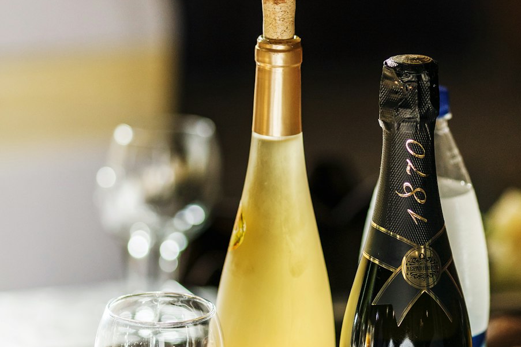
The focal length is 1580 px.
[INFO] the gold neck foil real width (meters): 0.028
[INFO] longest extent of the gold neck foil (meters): 0.059
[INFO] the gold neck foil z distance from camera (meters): 0.974
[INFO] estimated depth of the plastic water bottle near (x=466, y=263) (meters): 1.076
